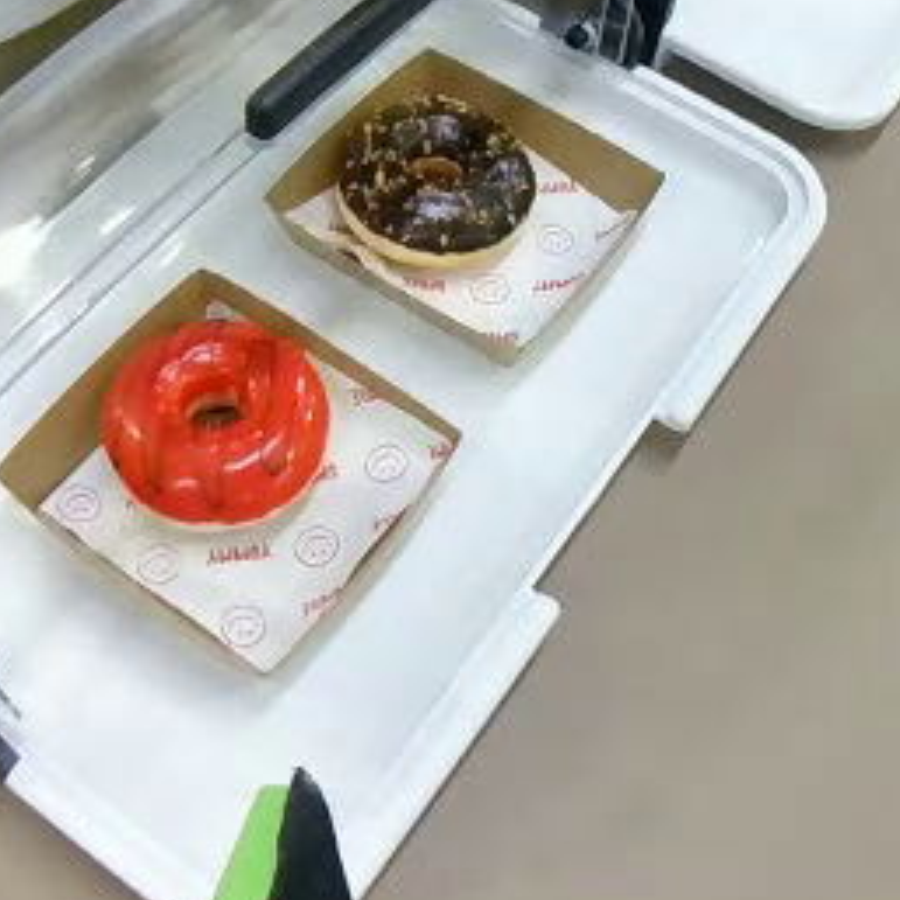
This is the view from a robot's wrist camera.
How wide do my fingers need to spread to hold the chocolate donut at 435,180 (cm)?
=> 9.0 centimeters.
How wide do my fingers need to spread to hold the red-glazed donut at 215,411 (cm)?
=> 8.9 centimeters.
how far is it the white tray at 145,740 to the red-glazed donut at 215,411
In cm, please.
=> 13.4 centimeters.
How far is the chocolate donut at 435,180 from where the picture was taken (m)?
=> 0.577 meters.
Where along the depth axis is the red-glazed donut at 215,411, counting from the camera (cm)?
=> 49.8 centimeters.
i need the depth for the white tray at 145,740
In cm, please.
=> 45.1 centimeters.
